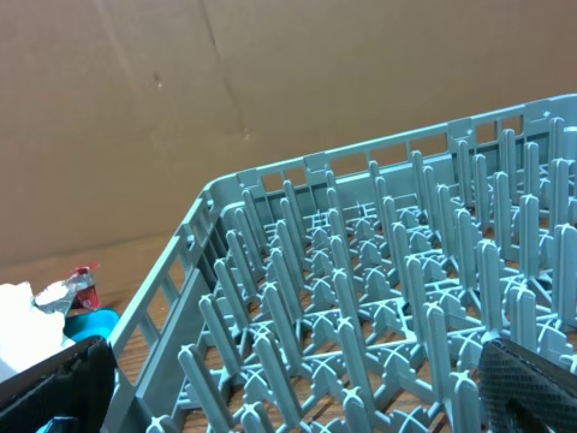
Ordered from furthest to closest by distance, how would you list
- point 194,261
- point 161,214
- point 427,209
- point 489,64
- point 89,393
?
1. point 161,214
2. point 489,64
3. point 427,209
4. point 194,261
5. point 89,393

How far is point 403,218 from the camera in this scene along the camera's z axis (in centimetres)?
48.8

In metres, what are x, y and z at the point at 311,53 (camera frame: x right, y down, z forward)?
(0.033, -0.226, 0.539)

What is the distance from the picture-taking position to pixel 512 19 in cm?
49.7

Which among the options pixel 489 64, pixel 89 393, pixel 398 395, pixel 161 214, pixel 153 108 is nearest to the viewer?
pixel 89 393

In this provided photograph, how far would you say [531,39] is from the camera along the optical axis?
19.87 inches

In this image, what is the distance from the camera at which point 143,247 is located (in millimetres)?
659

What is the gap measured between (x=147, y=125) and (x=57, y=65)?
152mm

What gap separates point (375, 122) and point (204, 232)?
297 millimetres

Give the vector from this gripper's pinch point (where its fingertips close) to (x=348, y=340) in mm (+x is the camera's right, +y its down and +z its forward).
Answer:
(34, 41, 140)

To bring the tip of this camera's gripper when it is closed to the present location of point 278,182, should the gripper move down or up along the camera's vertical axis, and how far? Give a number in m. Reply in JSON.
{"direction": "up", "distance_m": 0.083}

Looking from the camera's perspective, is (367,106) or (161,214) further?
(161,214)

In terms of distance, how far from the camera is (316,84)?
1.823 feet

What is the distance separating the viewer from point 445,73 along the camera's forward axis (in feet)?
1.75

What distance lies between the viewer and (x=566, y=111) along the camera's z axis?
460 millimetres

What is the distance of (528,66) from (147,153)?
570 mm

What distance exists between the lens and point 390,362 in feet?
0.90

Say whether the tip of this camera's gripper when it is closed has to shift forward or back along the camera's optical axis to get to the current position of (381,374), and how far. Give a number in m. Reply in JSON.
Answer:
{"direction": "forward", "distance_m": 0.193}

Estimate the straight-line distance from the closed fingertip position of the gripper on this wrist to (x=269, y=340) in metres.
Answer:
0.15

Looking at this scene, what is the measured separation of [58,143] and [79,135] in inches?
1.68

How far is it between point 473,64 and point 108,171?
576mm

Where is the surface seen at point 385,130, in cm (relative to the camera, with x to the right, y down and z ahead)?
(14.4, -12.7, 57.4)

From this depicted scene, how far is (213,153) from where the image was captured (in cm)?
61.3

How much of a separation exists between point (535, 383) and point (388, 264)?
0.35m

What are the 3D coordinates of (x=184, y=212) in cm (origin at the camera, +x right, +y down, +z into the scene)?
(-17.5, -0.7, 66.3)

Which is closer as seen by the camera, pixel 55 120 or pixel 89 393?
pixel 89 393

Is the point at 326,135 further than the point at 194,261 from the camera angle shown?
Yes
